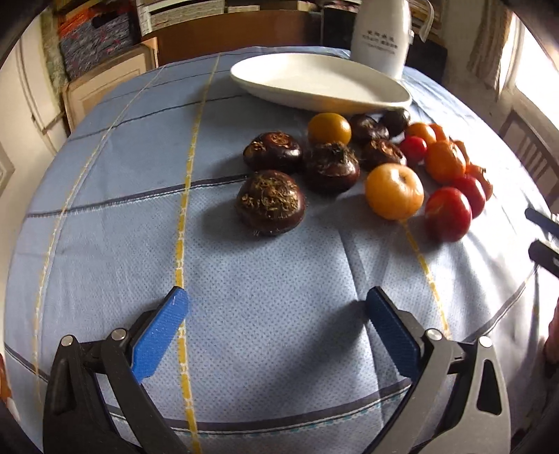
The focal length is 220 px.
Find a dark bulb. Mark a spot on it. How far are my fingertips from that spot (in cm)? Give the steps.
Where the fingertips would meet: pixel (276, 286), depth ≈ 13.1 cm
Dark bulb: pixel (269, 202), depth ≈ 12.1 cm
Ahead = object depth − fingertip depth = 12.1 − 13.1 = -1.0 cm
Right of the fingertips ≈ -0.4 cm
Down from the fingertips ≈ -5.0 cm
Straight-line distance = √(ahead² + right² + down²) = √((-1.0)² + (-0.4)² + (-5.0)²) = 5.1 cm
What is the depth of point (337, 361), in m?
0.09
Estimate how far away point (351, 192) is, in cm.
15.4
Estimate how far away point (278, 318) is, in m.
0.11
